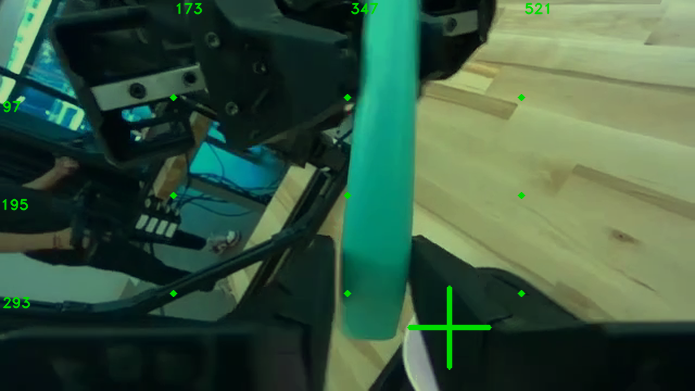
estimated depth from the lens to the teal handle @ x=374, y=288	4 inches
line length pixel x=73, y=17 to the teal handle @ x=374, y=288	6 inches
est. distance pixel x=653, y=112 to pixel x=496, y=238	7 inches
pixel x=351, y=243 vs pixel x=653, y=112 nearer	pixel x=351, y=243
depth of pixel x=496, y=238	15 inches
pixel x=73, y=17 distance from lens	5 inches
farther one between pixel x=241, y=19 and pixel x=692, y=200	pixel x=692, y=200
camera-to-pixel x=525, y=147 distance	16 inches
